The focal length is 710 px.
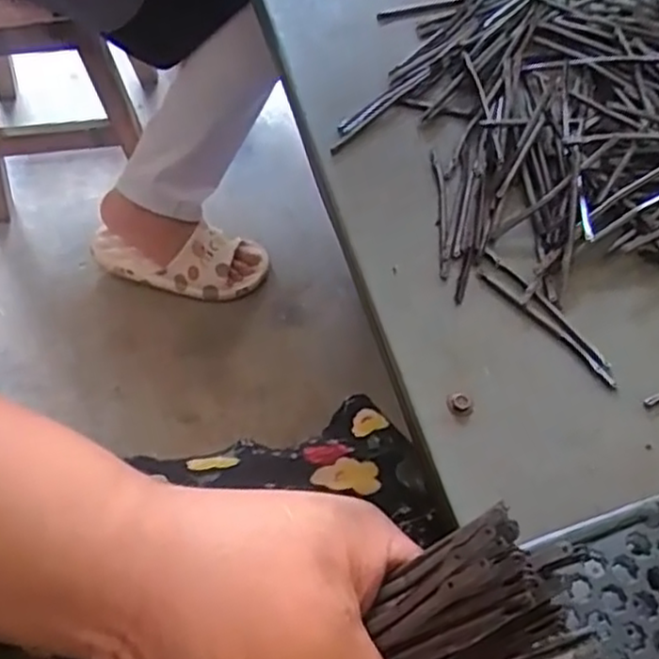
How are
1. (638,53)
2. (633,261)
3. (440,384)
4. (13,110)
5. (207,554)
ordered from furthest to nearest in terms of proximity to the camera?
1. (13,110)
2. (638,53)
3. (633,261)
4. (440,384)
5. (207,554)

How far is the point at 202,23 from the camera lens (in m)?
0.840

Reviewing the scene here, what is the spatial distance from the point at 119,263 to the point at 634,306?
2.465 ft

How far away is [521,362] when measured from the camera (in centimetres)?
37.6

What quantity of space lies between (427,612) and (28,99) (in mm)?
1228

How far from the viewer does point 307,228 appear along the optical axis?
1.102 metres

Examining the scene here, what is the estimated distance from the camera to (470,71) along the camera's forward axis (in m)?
0.474

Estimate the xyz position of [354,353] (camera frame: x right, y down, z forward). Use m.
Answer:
(0.033, 0.032, 0.927)

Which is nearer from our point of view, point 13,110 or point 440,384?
point 440,384

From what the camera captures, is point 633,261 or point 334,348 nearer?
point 633,261

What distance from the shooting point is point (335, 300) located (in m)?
1.015

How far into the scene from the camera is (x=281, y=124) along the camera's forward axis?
1166mm

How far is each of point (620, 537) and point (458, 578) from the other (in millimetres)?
71

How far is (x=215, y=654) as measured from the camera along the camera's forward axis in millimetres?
193

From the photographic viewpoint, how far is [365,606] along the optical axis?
0.708ft

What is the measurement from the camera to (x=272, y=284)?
1028 millimetres

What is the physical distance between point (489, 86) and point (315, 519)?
356 mm

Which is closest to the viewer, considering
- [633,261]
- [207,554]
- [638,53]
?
[207,554]

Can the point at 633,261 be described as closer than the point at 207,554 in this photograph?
No

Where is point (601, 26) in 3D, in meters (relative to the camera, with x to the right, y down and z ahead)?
(0.194, -0.216, 0.502)

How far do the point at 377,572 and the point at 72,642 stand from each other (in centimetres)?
9.5

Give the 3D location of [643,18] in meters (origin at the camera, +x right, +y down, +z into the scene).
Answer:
(0.232, -0.229, 0.519)

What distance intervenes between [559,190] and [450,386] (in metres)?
0.144
